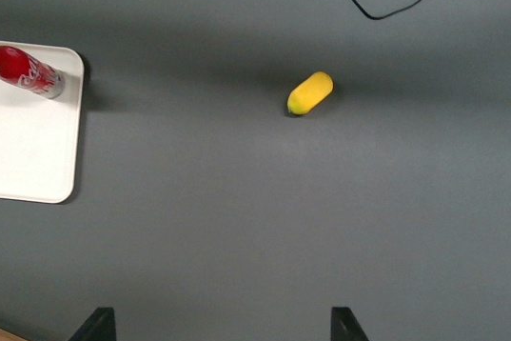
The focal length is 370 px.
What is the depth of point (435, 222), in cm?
65.2
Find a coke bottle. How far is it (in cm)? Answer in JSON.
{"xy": [15, 64], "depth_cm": 50.6}
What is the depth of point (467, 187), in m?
0.651
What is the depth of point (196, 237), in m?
0.646
